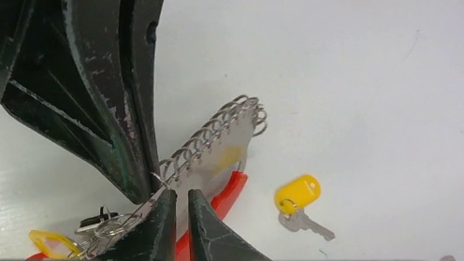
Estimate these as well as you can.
**In which direction, leftward or rightward from the camera, would a sideways sweep of the yellow tag at (x=47, y=241) bring it into contact with the yellow-tagged key at (x=292, y=197)?**
Rightward

**To wedge a folded napkin into the gap between the yellow-tagged key at (x=292, y=197) and the yellow tag at (x=47, y=241), which side of the yellow tag at (x=47, y=241) should it go against, from the camera's view: right or left?**
Right

**Which side of the photo, bottom or top, should a crop start from so that the yellow-tagged key at (x=292, y=197) disappears before the yellow tag at (x=47, y=241)?**
Top

